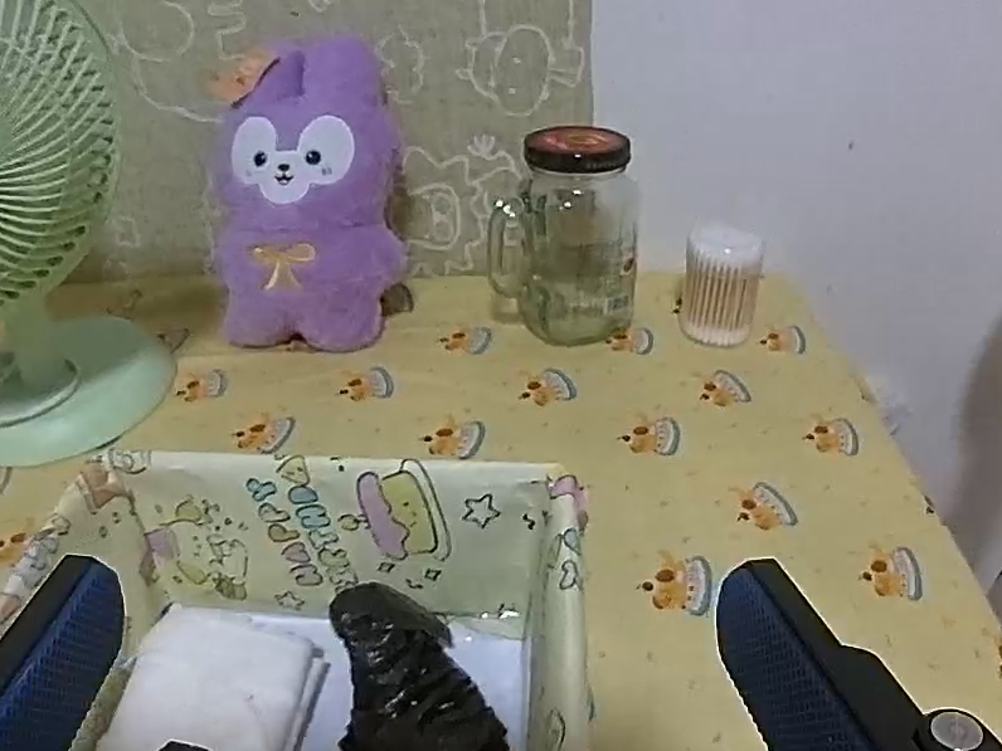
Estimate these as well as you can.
Question: If a hook dragged the cotton-swab tub near [721, 289] horizontally until it lined up with the picture's centre, would it move left or right?
Answer: Left

Question: If you covered the left half of this photo with your hand, would most of the purple plush toy still be visible?
Answer: No

